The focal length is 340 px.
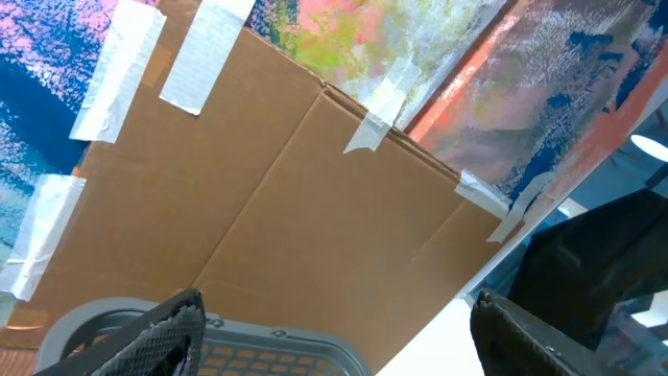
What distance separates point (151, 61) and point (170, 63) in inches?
0.77

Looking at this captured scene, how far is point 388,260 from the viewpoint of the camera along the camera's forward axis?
70.5 cm

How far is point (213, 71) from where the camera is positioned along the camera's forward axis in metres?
0.410

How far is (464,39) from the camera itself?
50.1 centimetres

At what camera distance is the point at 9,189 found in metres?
0.417

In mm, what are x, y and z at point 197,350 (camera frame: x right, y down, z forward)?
(-39, 45, 94)

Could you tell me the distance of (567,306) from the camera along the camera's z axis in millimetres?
890

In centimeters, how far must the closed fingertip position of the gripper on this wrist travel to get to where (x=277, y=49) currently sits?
39.3

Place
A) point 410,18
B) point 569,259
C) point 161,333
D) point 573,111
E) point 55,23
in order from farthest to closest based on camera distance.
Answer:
point 569,259 → point 573,111 → point 410,18 → point 55,23 → point 161,333

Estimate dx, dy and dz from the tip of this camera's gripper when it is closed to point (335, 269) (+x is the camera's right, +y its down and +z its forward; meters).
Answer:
(-0.001, 0.127, 0.575)

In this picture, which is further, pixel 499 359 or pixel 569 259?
pixel 569 259

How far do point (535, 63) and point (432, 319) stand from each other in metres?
0.645

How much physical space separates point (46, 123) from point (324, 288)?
20.23 inches

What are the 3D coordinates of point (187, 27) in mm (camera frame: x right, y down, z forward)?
(-168, -180, 378)

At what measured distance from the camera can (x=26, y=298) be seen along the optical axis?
49.4 cm

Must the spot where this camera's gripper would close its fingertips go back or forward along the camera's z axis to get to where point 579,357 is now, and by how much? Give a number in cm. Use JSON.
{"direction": "back", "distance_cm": 3.7}

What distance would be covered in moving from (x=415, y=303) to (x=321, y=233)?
36.6 centimetres

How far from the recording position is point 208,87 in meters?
0.417

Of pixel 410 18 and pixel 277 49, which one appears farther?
pixel 410 18

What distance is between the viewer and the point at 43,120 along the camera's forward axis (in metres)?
0.388

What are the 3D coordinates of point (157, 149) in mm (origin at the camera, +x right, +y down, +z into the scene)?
(-232, -50, 436)

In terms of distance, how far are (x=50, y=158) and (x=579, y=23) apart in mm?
794

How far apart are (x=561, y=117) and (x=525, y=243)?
0.336m

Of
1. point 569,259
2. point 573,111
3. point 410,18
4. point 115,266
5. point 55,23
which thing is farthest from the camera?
point 569,259

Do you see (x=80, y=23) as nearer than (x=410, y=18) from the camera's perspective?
Yes

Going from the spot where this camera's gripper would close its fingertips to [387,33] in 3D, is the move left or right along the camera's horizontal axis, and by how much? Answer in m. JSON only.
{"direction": "right", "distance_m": 0.071}

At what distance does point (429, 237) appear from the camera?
2.316ft
